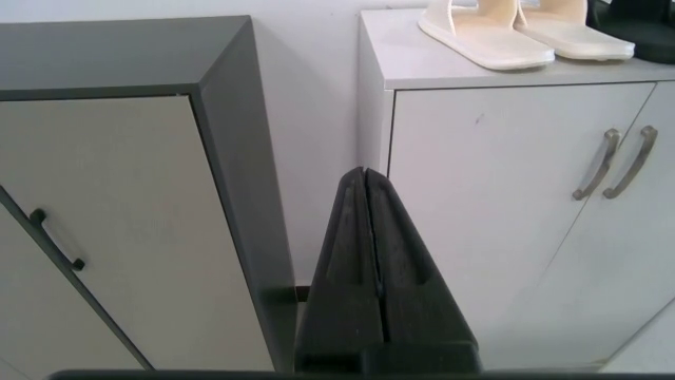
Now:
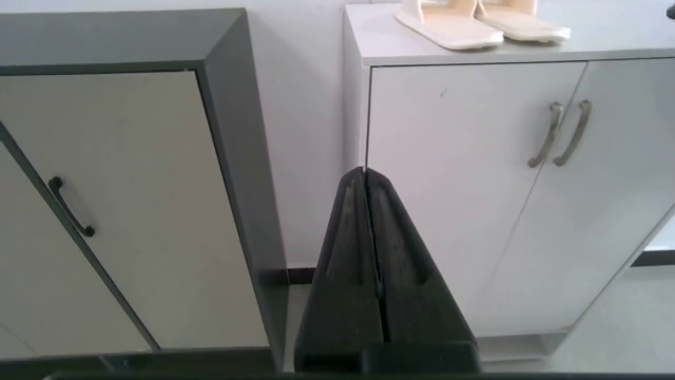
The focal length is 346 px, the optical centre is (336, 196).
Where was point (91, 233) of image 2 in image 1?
[80, 266]
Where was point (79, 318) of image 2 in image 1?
[74, 348]
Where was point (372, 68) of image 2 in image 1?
[397, 91]
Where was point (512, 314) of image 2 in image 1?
[540, 347]
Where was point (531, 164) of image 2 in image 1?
[576, 196]
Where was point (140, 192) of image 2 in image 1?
[133, 226]
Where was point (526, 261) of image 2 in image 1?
[562, 296]
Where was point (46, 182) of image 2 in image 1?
[29, 215]
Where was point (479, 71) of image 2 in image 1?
[523, 94]
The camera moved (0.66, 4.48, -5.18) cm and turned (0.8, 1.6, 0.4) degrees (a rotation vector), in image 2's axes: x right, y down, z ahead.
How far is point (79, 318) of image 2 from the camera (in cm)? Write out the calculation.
In image 1: (74, 348)
Lens distortion: small
Corrected for the turn = (74, 348) rotated by (-0.8, -1.6, -0.4) degrees = (58, 359)
Disparity in y = 359 − 318 = 41 px
Pixels from centre = 359 − 196 = 163 px
Depth = (focal length × move down − pixels from centre × move ahead) / disparity = (346 × 4.48 − 163 × (-5.18)) / 41 = (1550.08 − (-844.34)) / 41 = 2394.42 / 41 = 58.4 cm
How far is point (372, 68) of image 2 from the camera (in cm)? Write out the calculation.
In image 1: (397, 91)
Lens distortion: small
Corrected for the turn = (397, 91) rotated by (-0.8, -1.6, -0.4) degrees = (386, 96)
Disparity in y = 96 − 68 = 28 px
Pixels from centre = 96 − 196 = -100 px
Depth = (focal length × move down − pixels from centre × move ahead) / disparity = (346 × 4.48 − (-100) × (-5.18)) / 28 = (1550.08 − 518) / 28 = 1032.08 / 28 = 36.9 cm
